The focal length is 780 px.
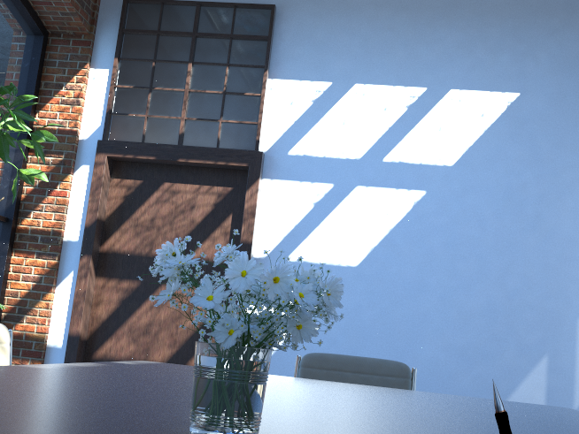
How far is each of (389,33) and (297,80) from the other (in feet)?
2.80

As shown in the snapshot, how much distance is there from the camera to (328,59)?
6.46 m

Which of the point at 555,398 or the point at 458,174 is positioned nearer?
the point at 555,398

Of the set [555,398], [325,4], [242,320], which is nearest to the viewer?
[242,320]

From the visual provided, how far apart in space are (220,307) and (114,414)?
14.3 inches

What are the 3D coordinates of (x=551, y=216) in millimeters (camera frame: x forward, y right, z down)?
(5997, 2019, -7)

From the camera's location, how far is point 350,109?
6.37 meters

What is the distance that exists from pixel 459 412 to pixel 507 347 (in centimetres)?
382

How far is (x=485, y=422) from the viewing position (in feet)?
6.57

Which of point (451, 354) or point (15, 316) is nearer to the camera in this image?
point (451, 354)

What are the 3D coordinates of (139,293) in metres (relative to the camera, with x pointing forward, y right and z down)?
(6.41, -1.22, 0.63)

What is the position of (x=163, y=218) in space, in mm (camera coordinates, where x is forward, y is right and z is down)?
(6491, -1040, 14)

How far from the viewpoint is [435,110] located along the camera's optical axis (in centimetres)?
627

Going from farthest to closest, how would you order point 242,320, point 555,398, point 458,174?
point 458,174
point 555,398
point 242,320

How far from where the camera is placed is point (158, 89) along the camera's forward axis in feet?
21.6

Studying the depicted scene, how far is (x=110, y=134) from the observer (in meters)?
6.57

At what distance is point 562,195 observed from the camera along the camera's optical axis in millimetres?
6014

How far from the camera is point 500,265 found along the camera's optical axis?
5993mm

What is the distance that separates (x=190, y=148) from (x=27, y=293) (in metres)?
1.78

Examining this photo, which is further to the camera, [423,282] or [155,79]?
[155,79]

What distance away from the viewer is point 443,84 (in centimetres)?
629

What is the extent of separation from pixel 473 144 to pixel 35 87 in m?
3.67

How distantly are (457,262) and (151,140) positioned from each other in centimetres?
267
